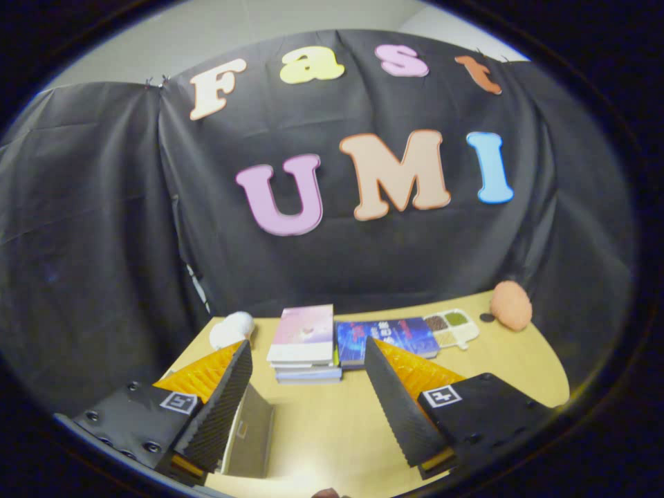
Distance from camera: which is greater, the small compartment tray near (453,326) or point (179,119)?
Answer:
point (179,119)
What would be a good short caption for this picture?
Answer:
Robot gripper facing a "Fast UMI" tabletop display
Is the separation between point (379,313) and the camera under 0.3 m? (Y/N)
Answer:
N
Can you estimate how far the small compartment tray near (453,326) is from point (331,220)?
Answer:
0.553 m
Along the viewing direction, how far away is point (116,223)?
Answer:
0.483 m
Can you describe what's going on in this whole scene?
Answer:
A fisheye view looks past two black and orange gripper fingers toward a light wooden table holding stacked books, a divided tray with food-like contents, and a couple of rounded objects, one white and one pinkish-orange. Behind the table hangs a black curtain decorated with large colorful letters that spell "Fast UMI".
